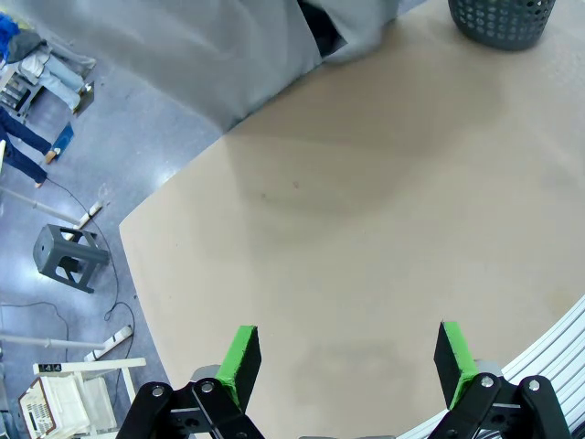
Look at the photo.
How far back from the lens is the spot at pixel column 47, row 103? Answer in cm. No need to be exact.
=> 307
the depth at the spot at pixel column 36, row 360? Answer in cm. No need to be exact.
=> 189
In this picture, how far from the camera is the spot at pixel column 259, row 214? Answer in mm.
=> 535
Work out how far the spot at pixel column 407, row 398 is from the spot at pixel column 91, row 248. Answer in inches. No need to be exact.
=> 77
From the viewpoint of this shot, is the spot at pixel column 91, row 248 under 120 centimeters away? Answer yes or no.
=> No
